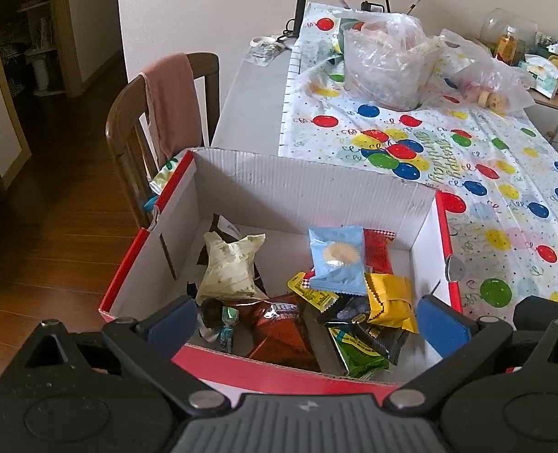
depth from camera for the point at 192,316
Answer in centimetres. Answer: 12.7cm
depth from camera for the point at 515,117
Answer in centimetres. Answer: 72.8cm
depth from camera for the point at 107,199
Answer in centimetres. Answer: 150.4cm
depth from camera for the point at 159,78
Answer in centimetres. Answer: 70.7cm
